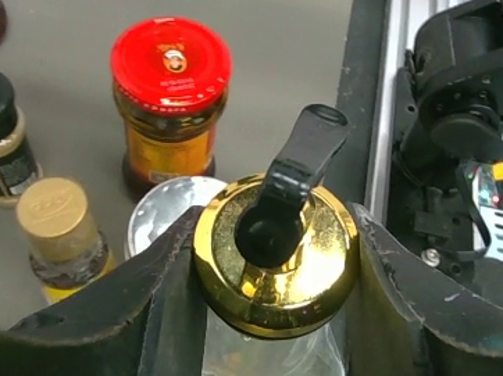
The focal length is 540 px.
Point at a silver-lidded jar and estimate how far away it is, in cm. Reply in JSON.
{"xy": [160, 215], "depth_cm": 23.1}
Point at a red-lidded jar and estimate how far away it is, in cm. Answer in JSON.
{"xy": [170, 93], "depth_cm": 28.5}
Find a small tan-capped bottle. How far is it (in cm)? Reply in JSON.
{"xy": [59, 225], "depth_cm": 21.9}
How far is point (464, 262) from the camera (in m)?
0.398
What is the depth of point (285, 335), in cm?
11.2
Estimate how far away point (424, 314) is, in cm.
7.6
